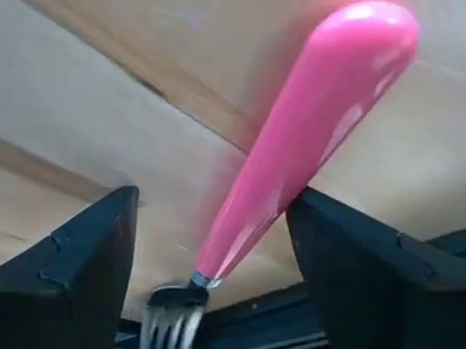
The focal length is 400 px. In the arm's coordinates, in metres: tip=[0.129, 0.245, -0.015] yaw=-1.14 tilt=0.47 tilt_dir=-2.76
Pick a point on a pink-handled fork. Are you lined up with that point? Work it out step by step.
Pink-handled fork: pixel (300, 143)
Going straight down, the gripper lands at: (216, 188)
Error right in the picture ~ 0.016 m
Error up in the picture ~ 0.028 m
Picture right, in the arm's axes = (cos(yaw), sin(yaw)) = (cos(-1.14), sin(-1.14)) = (0.418, -0.909)
Picture up, in the arm's axes = (-sin(yaw), cos(yaw)) = (0.909, 0.418)
Move = error right * picture right + error up * picture up = 0.016 * (0.418, -0.909) + 0.028 * (0.909, 0.418) = (0.032, -0.003) m
Target = tip + move = (0.129, 0.245) + (0.032, -0.003) = (0.161, 0.242) m
Distance to move = sqrt(0.032**2 + (-0.003)**2) = 0.032 m
Lined up (within 0.02 m)? 0.032 >= 0.02, so no
